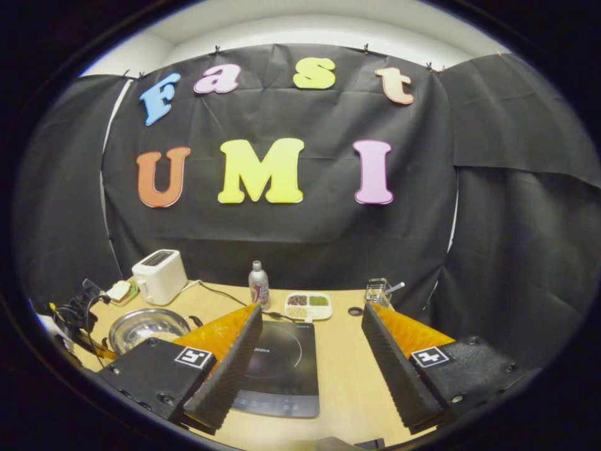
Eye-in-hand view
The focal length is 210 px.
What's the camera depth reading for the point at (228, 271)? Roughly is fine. 87 centimetres
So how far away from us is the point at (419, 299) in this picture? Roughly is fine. 88 centimetres
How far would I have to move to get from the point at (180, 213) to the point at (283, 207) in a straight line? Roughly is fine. 48 centimetres
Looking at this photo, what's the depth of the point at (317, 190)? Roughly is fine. 80 centimetres
